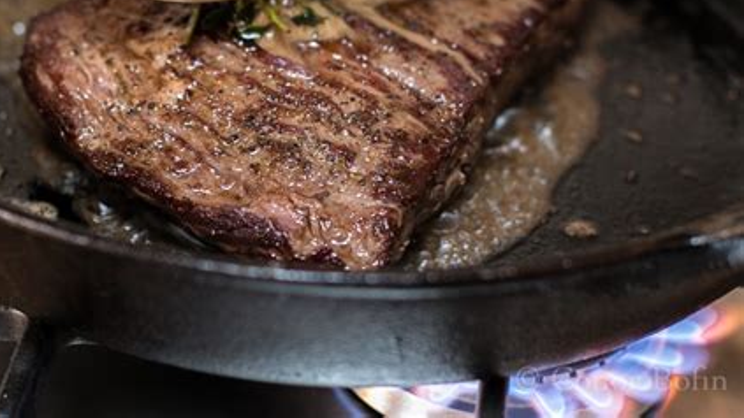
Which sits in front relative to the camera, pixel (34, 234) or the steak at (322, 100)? pixel (34, 234)
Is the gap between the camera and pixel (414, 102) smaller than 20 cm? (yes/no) no
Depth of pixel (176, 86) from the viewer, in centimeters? 43.0
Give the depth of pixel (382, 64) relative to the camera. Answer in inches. 17.4
